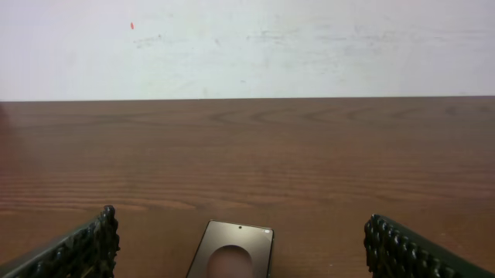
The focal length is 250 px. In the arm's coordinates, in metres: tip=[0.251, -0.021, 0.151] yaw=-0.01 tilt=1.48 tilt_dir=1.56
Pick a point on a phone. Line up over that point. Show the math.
Phone: at (233, 255)
Spot straight below the gripper: below the image
Gap right in the image ≈ -0.014 m
Gap up in the image ≈ 0.089 m
Image right, in the arm's axes = (cos(yaw), sin(yaw)) = (cos(-0.01), sin(-0.01)) = (1.000, -0.010)
Image up, in the arm's axes = (-sin(yaw), cos(yaw)) = (0.010, 1.000)
Move = gap right × image right + gap up × image up = -0.014 × (1.000, -0.010) + 0.089 × (0.010, 1.000) = (-0.013, 0.089) m
New position = tip + move = (0.251, -0.021) + (-0.013, 0.089) = (0.238, 0.068) m
Length of the move = √((-0.013)² + 0.089²) = 0.090 m
Already lined up (within 0.02 m)? 0.090 ≥ 0.02, so no
